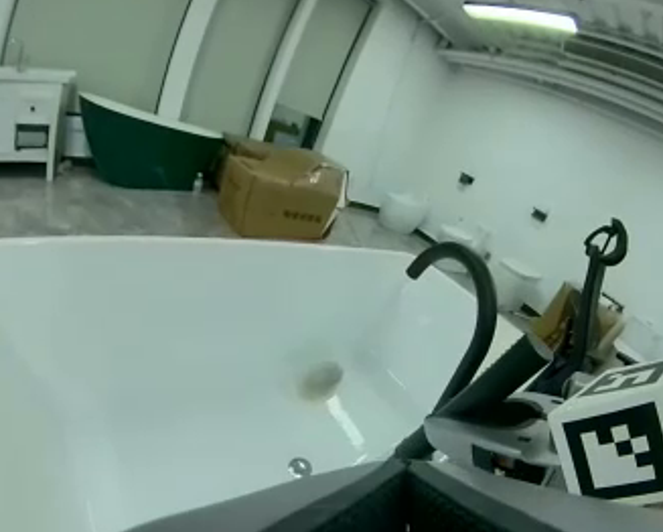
Prompt: closest to cam between point <438, 323> and point <655, 179>? Reply in plain English.
Response: Point <438, 323> is closer.

Prompt: Point <197, 289> and point <365, 372>: which of them is farther from the lens? Reply in plain English.
Response: The more distant is point <365, 372>.

Prompt: Taking depth into account, what's the distance between point <453, 173> and point <197, 289> (feet)? Reply in plain English.
Response: Estimated: 13.0 feet.

